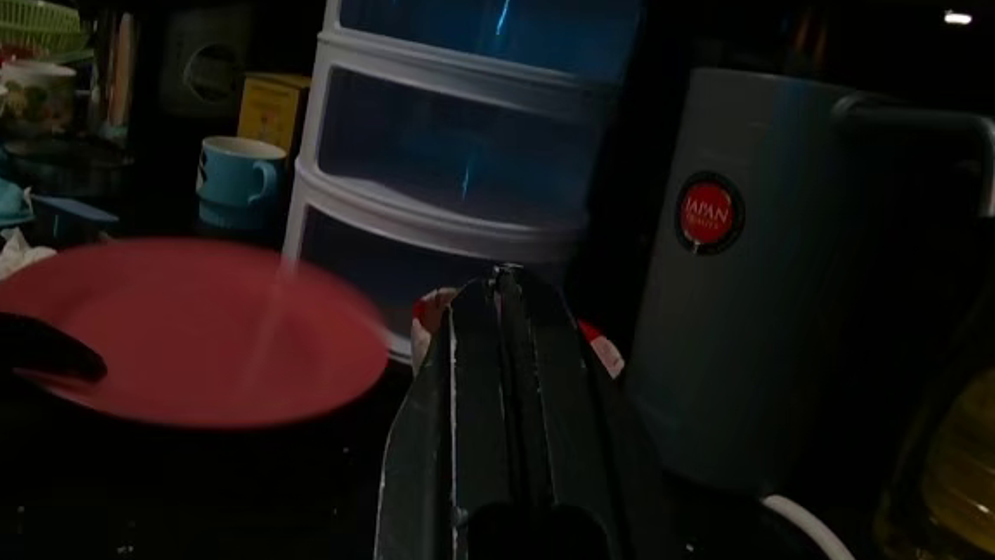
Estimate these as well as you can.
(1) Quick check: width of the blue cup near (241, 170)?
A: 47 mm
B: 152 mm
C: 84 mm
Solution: C
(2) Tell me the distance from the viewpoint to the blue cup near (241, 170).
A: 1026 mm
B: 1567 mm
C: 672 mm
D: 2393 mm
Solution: C
